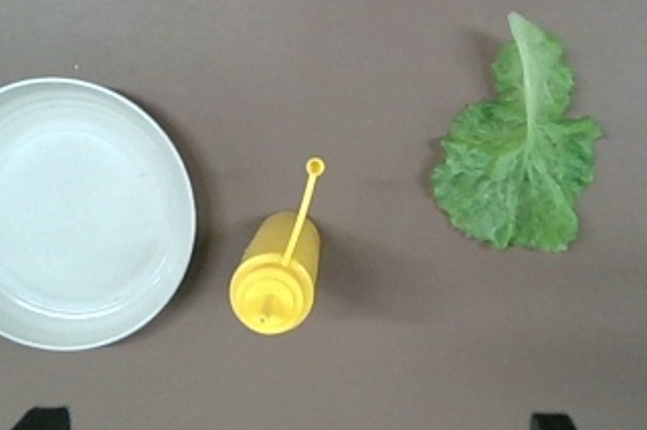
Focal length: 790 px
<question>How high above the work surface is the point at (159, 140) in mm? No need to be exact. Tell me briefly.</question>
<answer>Measured up from the work surface, the point at (159, 140) is at 21 mm.</answer>
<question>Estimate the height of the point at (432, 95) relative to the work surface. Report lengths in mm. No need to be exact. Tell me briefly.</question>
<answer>Measured up from the work surface, the point at (432, 95) is at 0 mm.</answer>
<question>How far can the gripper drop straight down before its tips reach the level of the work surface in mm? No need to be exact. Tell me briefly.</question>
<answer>The tool tip's height over the work surface is 416 mm.</answer>
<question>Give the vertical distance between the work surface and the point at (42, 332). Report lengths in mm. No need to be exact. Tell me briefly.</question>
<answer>The point at (42, 332) is 19 mm above the work surface.</answer>
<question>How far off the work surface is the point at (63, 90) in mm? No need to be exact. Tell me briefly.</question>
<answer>Measured up from the work surface, the point at (63, 90) is at 19 mm.</answer>
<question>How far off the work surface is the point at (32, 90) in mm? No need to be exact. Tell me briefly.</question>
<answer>The point at (32, 90) is 21 mm above the work surface.</answer>
